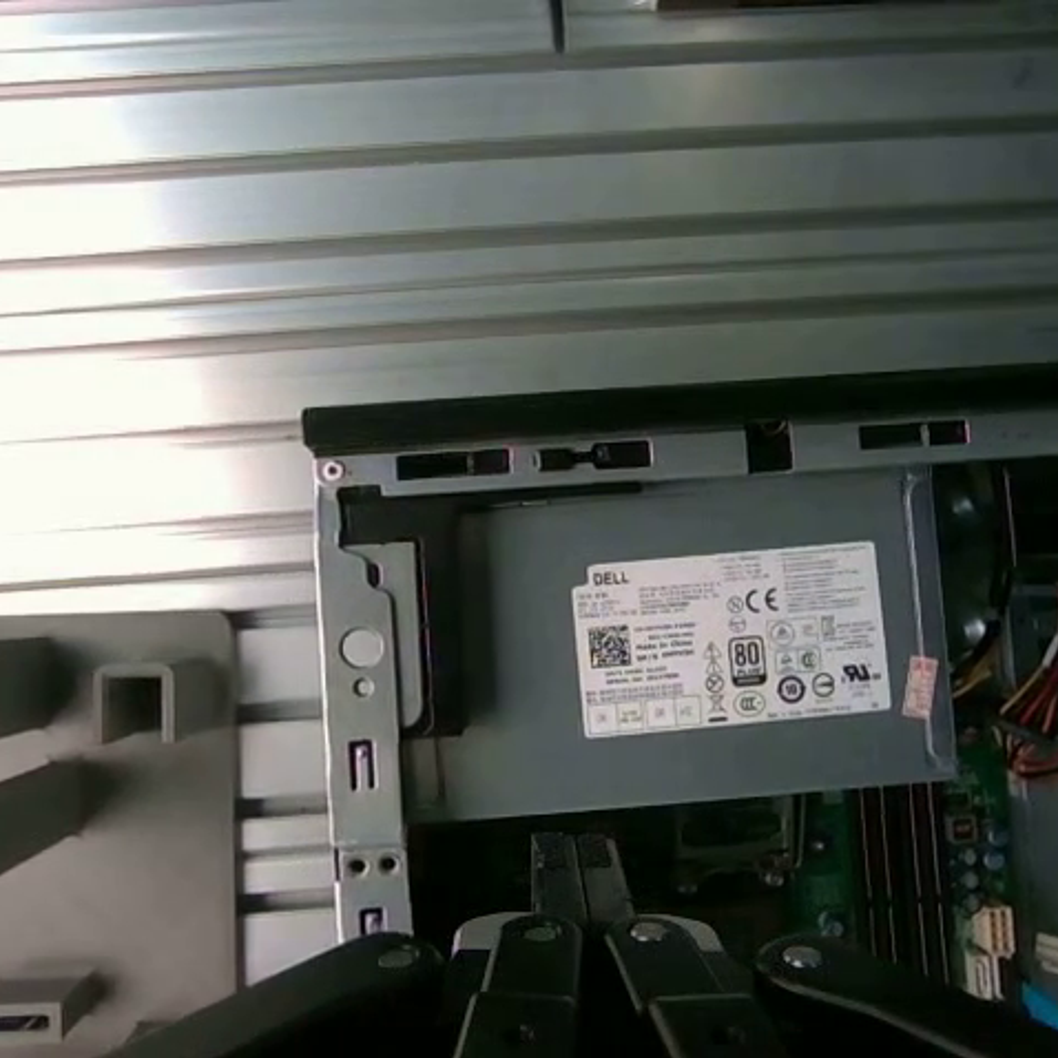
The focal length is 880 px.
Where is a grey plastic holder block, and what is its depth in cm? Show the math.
Pixel: (173, 698)
Endpoints: (93, 704), (222, 699)
Size in the image = sqrt((222 - 93)^2 + (704 - 699)^2) = 129 px
True size: about 5.2 cm
Depth = focal length * true size / size in the image = 880 * 5.2 / 129 = 35.5 cm
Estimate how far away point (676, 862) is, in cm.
34.5
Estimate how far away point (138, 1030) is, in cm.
35.1
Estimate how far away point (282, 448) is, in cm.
37.6
